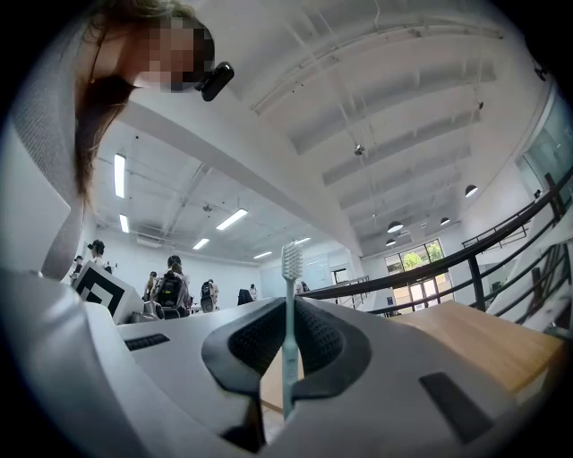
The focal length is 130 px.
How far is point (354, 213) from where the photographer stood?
18.734ft

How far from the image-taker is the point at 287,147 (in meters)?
2.386

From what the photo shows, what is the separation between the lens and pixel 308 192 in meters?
2.460

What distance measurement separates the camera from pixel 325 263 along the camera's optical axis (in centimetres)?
666.1

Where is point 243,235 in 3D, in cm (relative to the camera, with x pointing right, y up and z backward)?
(-222.5, -29.6, -651.8)

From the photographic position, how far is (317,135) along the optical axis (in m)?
2.503

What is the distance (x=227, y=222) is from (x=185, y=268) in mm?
4196

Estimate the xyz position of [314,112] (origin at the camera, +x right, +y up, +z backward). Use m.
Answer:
(0.507, 2.235, -2.069)

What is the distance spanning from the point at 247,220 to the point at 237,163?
4.334 m

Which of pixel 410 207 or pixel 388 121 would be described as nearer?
pixel 388 121

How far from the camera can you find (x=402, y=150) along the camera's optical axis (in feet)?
8.837

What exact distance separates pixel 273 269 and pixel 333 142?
266.98 inches

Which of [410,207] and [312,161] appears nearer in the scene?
[312,161]

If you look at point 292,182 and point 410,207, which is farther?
point 410,207

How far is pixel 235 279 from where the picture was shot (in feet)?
23.305

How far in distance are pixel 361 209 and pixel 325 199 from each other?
3026 mm

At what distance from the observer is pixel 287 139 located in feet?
8.356

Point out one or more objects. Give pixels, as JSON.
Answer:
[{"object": "toothbrush", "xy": [288, 358]}]
